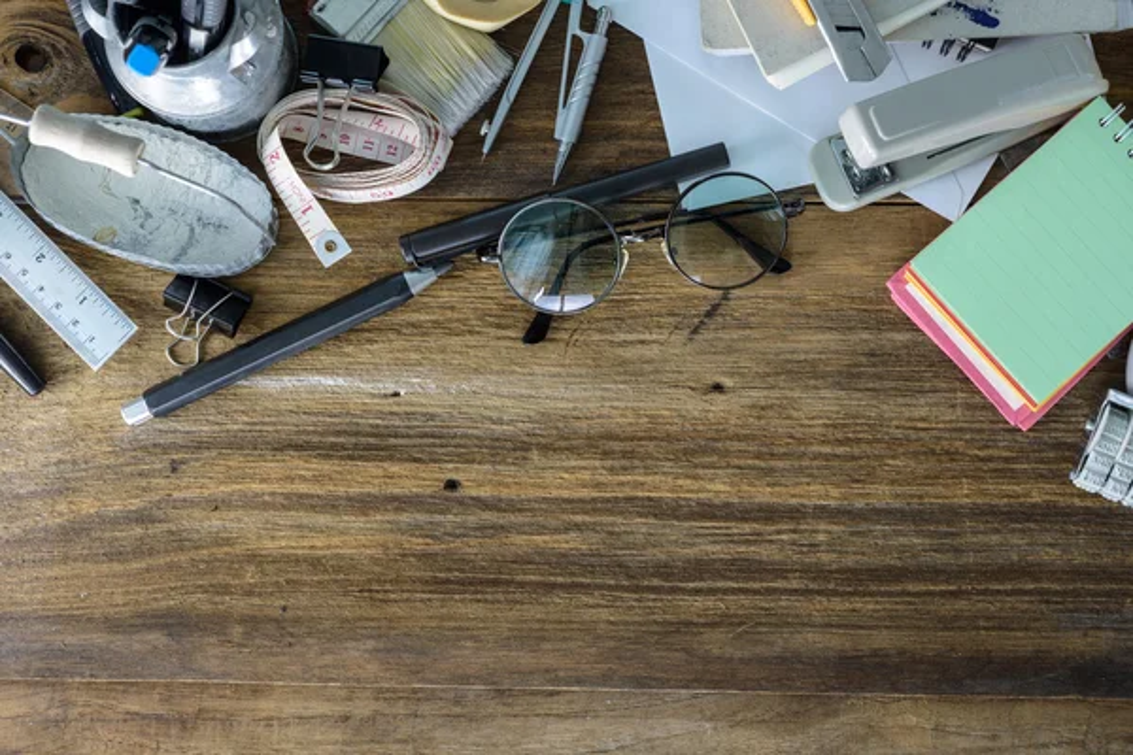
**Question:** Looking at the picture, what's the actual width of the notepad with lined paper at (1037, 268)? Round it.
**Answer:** About 3 inches.

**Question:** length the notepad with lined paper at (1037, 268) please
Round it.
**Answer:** About 5 inches.

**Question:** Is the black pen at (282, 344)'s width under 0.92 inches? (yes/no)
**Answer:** Yes.

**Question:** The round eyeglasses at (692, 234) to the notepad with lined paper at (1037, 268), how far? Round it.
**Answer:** About 6 inches.

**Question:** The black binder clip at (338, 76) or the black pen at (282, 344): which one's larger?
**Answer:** The black pen.

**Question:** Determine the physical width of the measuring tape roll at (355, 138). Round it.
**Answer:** About 3 inches.

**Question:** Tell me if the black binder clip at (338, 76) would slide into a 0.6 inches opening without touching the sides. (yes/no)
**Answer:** No.

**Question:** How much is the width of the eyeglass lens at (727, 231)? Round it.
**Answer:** About 2 inches.

